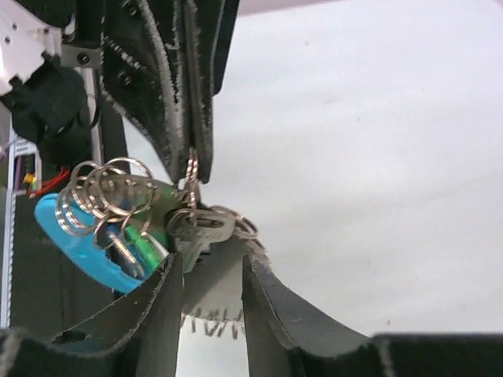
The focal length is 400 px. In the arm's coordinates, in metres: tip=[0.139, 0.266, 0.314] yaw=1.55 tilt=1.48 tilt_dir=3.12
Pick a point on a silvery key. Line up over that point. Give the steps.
Silvery key: pixel (212, 237)
Spot straight below the gripper: (212, 275)
Offset right in the image ≈ 0.001 m
Offset up in the image ≈ 0.008 m
Image right, in the arm's axes = (cos(yaw), sin(yaw)) = (cos(1.55), sin(1.55)) = (0.021, 1.000)
Image up, in the arm's axes = (-sin(yaw), cos(yaw)) = (-1.000, 0.021)
Move = offset right × image right + offset up × image up = 0.001 × (0.021, 1.000) + 0.008 × (-1.000, 0.021) = (-0.008, 0.001) m
Goal = tip + move = (0.139, 0.266) + (-0.008, 0.001) = (0.131, 0.267) m
Length of the move = √((-0.008)² + 0.001²) = 0.008 m
Already lined up (within 0.02 m)? 0.008 < 0.02, so yes
